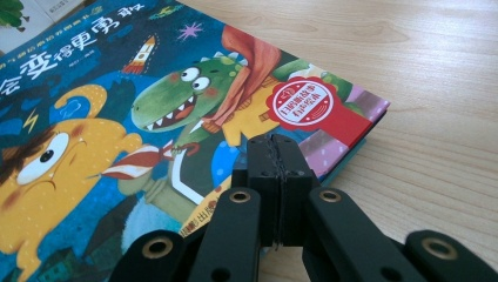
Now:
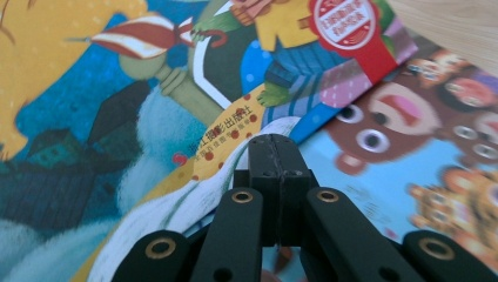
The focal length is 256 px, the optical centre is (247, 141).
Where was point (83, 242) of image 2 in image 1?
out of view
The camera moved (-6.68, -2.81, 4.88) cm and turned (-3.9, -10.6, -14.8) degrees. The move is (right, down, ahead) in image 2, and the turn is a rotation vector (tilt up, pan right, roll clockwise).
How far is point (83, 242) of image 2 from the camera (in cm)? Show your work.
In image 1: out of view, so can't triangulate
Depth ≈ 11.0 cm
